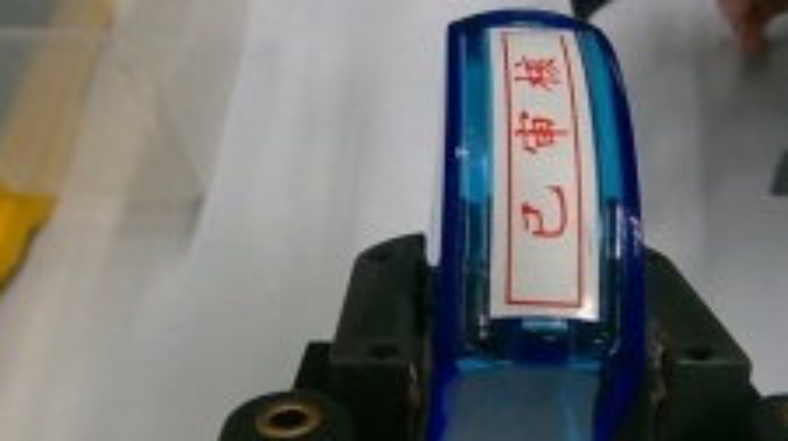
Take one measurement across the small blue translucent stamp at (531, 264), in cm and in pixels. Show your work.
Real span: about 2.2 cm
Opposite edges: (439, 264), (642, 264)
Apparent span = 642 - 439 = 203 px
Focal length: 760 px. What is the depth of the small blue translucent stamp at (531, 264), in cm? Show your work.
Distance from the camera = focal length * real span / apparent span = 760 * 2.2 / 203 = 8.2 cm
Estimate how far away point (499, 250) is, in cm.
8.1
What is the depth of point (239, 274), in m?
0.285
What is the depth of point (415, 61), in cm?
33.6
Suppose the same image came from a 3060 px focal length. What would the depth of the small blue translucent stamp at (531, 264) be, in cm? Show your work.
Distance from the camera = focal length * real span / apparent span = 3060 * 2.2 / 203 = 33.2 cm
